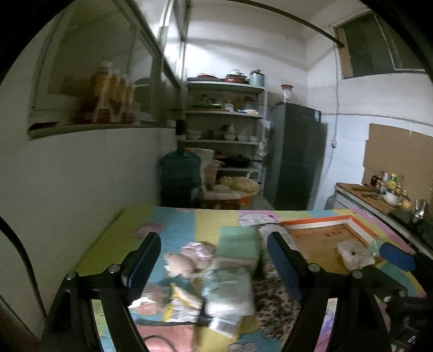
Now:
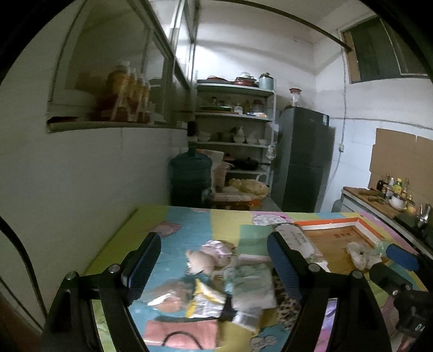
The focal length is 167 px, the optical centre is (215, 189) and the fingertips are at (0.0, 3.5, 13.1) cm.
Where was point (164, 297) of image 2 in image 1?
[141, 300]
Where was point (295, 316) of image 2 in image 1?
[276, 323]
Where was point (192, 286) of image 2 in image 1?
[169, 289]
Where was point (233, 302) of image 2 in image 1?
[209, 308]
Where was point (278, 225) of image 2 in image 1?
[262, 226]
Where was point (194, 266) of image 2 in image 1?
[172, 269]
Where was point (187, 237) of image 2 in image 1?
[171, 239]
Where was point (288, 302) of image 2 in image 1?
[268, 309]
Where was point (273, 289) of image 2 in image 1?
[252, 296]
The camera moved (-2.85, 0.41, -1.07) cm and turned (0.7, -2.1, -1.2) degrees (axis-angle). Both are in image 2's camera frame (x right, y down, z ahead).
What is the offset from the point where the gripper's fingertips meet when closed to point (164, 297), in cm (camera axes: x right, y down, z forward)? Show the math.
In image 1: (141, 300)
Lens distortion: too large to triangulate
Estimated depth ~ 18.5 cm
Right of the camera ~ -6.9 cm
Down from the camera ~ 14.8 cm
From the fingertips = (right, down, depth) - fingertips = (-6.9, 14.8, 18.5) - (0.0, 3.5, 13.1) = (-6.9, 11.3, 5.4) cm
Between the fingers? no
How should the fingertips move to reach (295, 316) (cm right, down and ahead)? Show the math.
In image 1: (276, 323)
Lens distortion: too large to triangulate
Estimated depth ~ 15.5 cm
Right of the camera ~ 10.9 cm
Down from the camera ~ 17.2 cm
From the fingertips = (right, down, depth) - fingertips = (10.9, 17.2, 15.5) - (0.0, 3.5, 13.1) = (10.9, 13.7, 2.4) cm
Between the fingers? no
